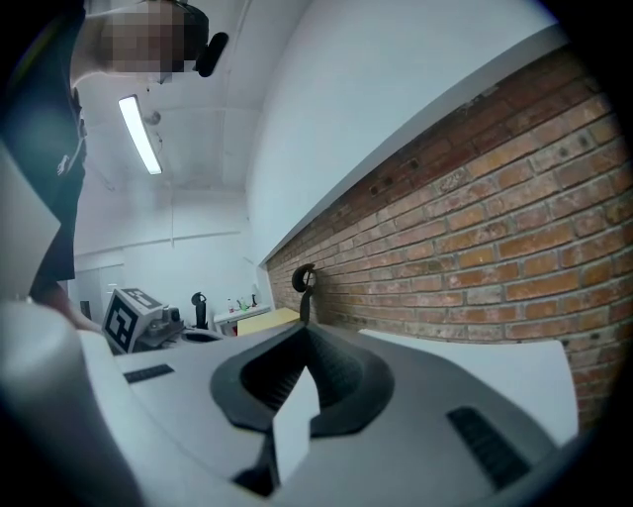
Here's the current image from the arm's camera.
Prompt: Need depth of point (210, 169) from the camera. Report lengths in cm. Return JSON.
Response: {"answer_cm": 192.7}

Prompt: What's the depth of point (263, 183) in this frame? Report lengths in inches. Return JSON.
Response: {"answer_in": 57.4}

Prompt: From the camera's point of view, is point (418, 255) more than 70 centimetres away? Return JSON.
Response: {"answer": false}

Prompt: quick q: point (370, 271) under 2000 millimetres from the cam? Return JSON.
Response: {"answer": true}

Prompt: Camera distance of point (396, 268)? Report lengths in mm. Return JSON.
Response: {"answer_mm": 532}

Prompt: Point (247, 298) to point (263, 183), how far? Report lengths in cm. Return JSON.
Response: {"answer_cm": 162.9}

